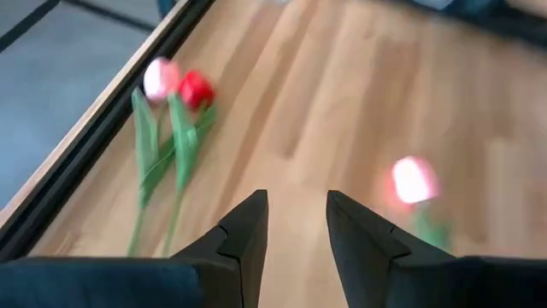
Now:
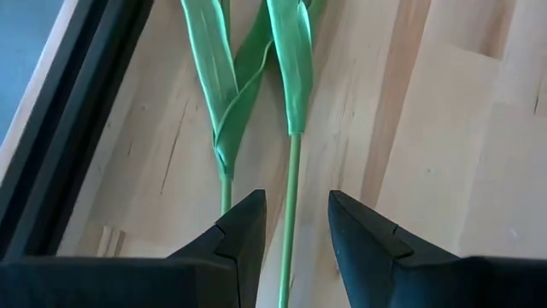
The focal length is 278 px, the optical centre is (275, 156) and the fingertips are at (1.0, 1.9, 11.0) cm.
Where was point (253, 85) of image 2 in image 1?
[165, 160]
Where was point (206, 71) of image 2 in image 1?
[142, 153]
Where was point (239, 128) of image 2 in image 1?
[154, 182]
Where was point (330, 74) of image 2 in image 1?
[205, 164]
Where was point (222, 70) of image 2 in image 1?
[150, 154]
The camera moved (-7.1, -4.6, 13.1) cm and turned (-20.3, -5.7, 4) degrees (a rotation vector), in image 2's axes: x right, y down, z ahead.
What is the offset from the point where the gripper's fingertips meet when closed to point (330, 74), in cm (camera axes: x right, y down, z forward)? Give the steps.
Same point in image 1: (205, 164)
Lens distortion: small
With the camera's turn undone = (205, 164) rotated by (20.3, 5.7, -4) degrees = (228, 67)
Shift in x = 228 - 330 = -102 px
Pixels from centre = 228 - 275 = -47 px
Depth = (focal length × move right - pixels from centre × move ahead) / shift = (278 × (-7.1) - (-47) × 13.1) / (-102) = (-1973.8 - (-615.7)) / (-102) = -1358.1 / (-102) = 13.3 cm
Right of the camera = (x - centre x) × depth / focal length = (330 - 275) × 13.3 / 278 = 2.6 cm
Down from the camera = (y - centre y) × depth / focal length = (74 - 156) × 13.3 / 278 = -3.9 cm
From the fingertips = (right, down, depth) - fingertips = (2.6, -3.9, 13.3) - (1.0, 1.9, 11.0) = (1.6, -5.8, 2.3) cm
Would the fingertips close on that exact spot? no
